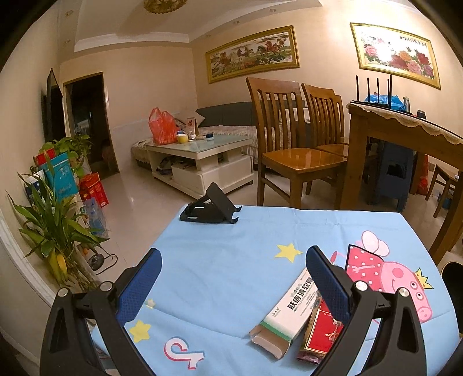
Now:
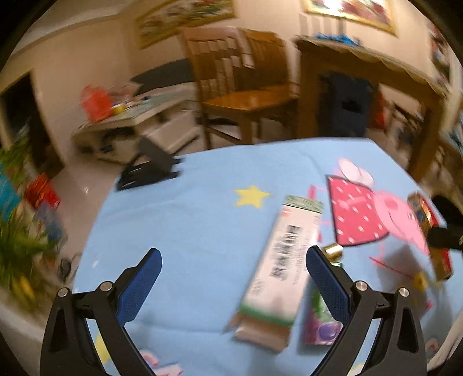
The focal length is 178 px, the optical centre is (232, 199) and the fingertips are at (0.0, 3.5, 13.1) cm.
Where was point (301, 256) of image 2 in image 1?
[311, 298]
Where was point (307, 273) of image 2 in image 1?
[311, 310]
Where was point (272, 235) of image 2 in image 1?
[295, 282]
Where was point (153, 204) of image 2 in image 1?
[208, 241]
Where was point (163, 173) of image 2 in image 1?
[223, 217]
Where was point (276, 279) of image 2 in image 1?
[290, 309]
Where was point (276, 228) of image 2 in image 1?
[300, 278]
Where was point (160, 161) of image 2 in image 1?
[222, 207]
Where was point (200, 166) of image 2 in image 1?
[253, 219]
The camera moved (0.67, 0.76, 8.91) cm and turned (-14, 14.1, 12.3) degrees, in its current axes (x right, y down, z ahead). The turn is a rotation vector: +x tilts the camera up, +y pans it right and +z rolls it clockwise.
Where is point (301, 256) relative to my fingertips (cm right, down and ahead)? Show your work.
In image 1: (311, 298)
Lens distortion: too large to triangulate
Depth ≈ 15.6 cm
Right of the camera ≈ 6.6 cm
Down from the camera ≈ 5.4 cm
Offset = (right, down, depth) - fingertips = (6.6, 5.4, 15.6) - (0.0, 3.5, 13.1) = (6.6, 1.9, 2.5) cm
Would closing now pinch that exact spot? no
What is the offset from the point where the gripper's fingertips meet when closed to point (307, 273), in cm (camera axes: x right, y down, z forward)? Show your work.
In image 1: (311, 310)
Lens distortion: too large to triangulate
Depth ≈ 14.3 cm
Right of the camera ≈ 6.8 cm
Down from the camera ≈ 6.8 cm
Offset = (right, down, depth) - fingertips = (6.8, 6.8, 14.3) - (0.0, 3.5, 13.1) = (6.8, 3.3, 1.2) cm
Would closing now pinch that exact spot? no
